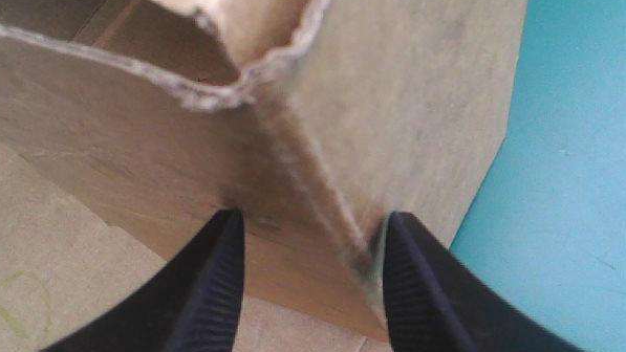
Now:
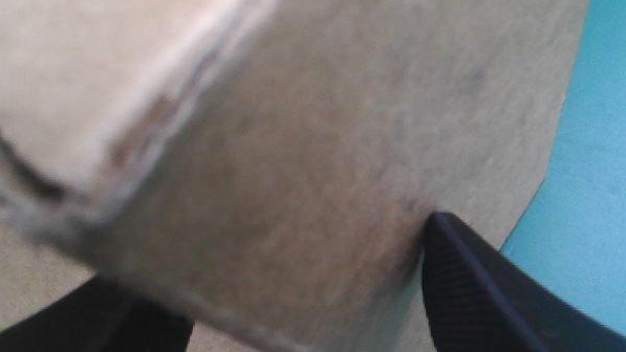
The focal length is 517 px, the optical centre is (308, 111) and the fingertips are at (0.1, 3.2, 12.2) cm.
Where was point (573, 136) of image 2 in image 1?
[526, 96]
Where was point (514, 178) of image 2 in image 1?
[484, 129]
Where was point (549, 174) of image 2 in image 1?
[510, 131]
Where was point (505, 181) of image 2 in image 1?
[478, 130]
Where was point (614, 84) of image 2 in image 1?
[555, 51]
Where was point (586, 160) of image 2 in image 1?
[539, 119]
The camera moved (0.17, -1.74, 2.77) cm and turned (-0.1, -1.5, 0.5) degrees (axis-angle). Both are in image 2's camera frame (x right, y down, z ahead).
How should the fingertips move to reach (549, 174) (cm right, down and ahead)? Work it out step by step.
Same point in image 1: (510, 131)
Lens distortion: small
Corrected for the turn = (510, 131) rotated by (0.1, 1.5, -0.5) degrees = (526, 128)
Disparity in y = 128 - 174 = -46 px
Pixels from centre = 128 - 111 = 17 px
Depth = (focal length * move down - pixels from centre * move ahead) / disparity = (517 * (-1.74) - 17 * 2.77) / (-46) = (-899.58 - 47.09) / (-46) = -946.67 / (-46) = 20.6 cm
Right of the camera = (x - centre x) * depth / focal length = (549 - 308) * 20.6 / 517 = 9.6 cm
Down from the camera = (y - centre y) * depth / focal length = (174 - 111) * 20.6 / 517 = 2.5 cm
Offset = (right, down, depth) - fingertips = (9.6, 2.5, 20.6) - (0.1, 3.2, 12.2) = (9.5, -0.7, 8.4) cm
If I closed now, would that point be between the fingertips? no
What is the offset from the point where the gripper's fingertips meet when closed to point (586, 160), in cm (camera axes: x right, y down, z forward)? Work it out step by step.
Same point in image 1: (539, 119)
Lens distortion: small
Corrected for the turn = (539, 119) rotated by (0.1, 1.5, -0.5) degrees = (555, 116)
Disparity in y = 116 - 160 = -44 px
Pixels from centre = 116 - 111 = 5 px
Depth = (focal length * move down - pixels from centre * move ahead) / disparity = (517 * (-1.74) - 5 * 2.77) / (-44) = (-899.58 - 13.85) / (-44) = -913.43 / (-44) = 20.8 cm
Right of the camera = (x - centre x) * depth / focal length = (586 - 308) * 20.8 / 517 = 11.2 cm
Down from the camera = (y - centre y) * depth / focal length = (160 - 111) * 20.8 / 517 = 2.0 cm
Offset = (right, down, depth) - fingertips = (11.2, 2.0, 20.8) - (0.1, 3.2, 12.2) = (11.1, -1.2, 8.6) cm
If I closed now, would that point be between the fingertips? no
